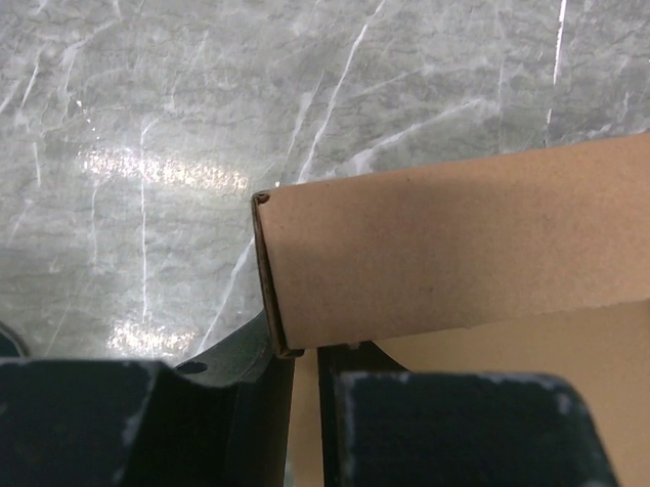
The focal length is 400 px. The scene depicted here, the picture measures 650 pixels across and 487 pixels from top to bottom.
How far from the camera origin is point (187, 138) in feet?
0.657

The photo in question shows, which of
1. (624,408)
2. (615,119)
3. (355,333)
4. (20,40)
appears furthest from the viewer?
(615,119)

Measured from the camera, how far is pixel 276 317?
85mm

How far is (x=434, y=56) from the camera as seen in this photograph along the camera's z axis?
22.5 cm

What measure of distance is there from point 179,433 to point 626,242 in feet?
0.308

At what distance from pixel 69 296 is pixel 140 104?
0.327ft

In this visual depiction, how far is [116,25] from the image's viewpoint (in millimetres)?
192

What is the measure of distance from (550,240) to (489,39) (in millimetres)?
194

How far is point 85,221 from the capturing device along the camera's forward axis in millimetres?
192

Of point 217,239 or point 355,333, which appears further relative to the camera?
point 217,239

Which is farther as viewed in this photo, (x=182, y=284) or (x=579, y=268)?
(x=182, y=284)

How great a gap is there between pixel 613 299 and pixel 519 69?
19.8 centimetres

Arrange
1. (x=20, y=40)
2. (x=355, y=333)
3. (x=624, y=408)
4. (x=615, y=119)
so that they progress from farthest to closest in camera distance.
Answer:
(x=615, y=119) > (x=624, y=408) > (x=20, y=40) > (x=355, y=333)

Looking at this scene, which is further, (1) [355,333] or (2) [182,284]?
(2) [182,284]

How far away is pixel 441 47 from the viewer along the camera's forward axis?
22.6 cm

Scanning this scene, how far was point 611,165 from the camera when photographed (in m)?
0.086

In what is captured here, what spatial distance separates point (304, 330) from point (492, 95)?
209 mm

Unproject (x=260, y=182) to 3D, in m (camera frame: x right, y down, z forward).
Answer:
(-0.034, -0.032, 0.208)

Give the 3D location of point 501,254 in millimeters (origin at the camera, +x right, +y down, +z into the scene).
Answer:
(37, 2, 85)

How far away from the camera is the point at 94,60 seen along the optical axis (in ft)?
0.626

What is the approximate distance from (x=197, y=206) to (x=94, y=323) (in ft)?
0.250

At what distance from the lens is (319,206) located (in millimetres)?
85

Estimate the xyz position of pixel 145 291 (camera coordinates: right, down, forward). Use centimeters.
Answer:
(-9.0, 2.4, 19.9)
